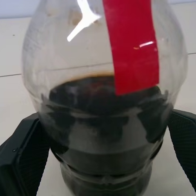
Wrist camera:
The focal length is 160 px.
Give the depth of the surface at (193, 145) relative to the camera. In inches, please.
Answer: 2.8in
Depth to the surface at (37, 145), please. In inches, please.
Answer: 2.7in
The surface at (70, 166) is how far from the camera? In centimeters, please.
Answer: 7.4cm
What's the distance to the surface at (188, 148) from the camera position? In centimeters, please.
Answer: 7.4cm
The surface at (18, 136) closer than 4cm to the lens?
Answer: no
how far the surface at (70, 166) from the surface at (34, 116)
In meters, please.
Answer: 0.029m
